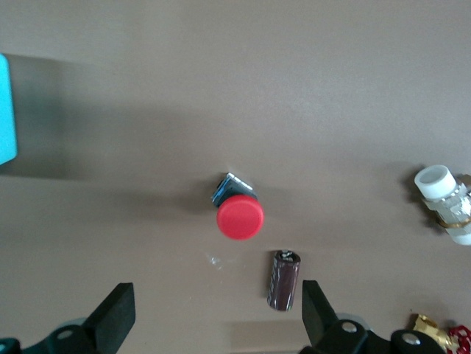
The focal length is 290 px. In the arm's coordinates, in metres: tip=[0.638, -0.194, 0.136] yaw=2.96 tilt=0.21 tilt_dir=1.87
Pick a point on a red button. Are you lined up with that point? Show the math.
Red button: pixel (241, 215)
Going straight down, the gripper lands at: (214, 203)
Error right in the image ≈ 0.019 m
Error up in the image ≈ 0.016 m (measured parallel to the ground, though from here the point appears below the landing spot)
Image right, in the arm's axes = (cos(yaw), sin(yaw)) = (cos(2.96), sin(2.96)) = (-0.984, 0.181)
Image up, in the arm's axes = (-sin(yaw), cos(yaw)) = (-0.181, -0.984)
Move = error right × image right + error up × image up = 0.019 × (-0.984, 0.181) + 0.016 × (-0.181, -0.984) = (-0.022, -0.012) m
Goal = tip + move = (0.638, -0.194) + (-0.022, -0.012) = (0.616, -0.206) m
Distance to move = √((-0.022)² + (-0.012)²) = 0.025 m
Lined up (within 0.02 m)? 0.025 ≥ 0.02, so no
